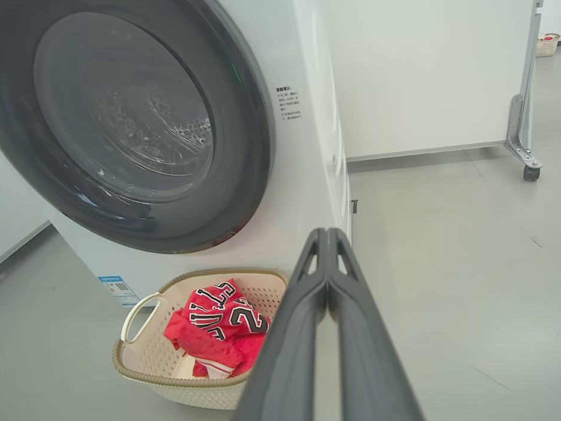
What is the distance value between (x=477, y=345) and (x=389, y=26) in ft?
2.85

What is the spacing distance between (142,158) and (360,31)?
2.364ft

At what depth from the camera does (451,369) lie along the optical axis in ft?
1.43

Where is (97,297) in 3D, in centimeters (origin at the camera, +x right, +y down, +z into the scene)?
(-53.9, 25.7, 89.1)

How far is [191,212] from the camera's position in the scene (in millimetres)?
523

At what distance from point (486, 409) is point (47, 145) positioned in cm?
83.3

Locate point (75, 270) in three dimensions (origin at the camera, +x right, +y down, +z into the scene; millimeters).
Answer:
(-722, 214, 1079)

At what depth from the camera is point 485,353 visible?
443mm

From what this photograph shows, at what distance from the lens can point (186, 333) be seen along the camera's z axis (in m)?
0.46

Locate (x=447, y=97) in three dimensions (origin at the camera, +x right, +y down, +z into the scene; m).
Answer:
(0.538, -0.369, 0.901)

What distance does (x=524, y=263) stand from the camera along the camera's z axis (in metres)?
0.58

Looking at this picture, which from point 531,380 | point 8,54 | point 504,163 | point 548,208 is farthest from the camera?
point 504,163

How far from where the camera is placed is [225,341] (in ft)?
1.68

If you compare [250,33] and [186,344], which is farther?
[186,344]

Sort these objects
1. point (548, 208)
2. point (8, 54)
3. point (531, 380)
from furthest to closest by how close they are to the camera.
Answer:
1. point (548, 208)
2. point (8, 54)
3. point (531, 380)

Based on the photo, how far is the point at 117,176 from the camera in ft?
1.88

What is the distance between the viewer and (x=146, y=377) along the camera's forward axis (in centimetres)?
43.6

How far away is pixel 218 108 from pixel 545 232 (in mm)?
793

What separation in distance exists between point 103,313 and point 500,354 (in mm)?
936

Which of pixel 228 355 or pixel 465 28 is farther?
pixel 465 28

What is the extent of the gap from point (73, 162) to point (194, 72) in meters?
0.31

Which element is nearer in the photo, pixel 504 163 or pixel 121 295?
pixel 121 295

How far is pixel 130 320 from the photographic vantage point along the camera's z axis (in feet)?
1.73
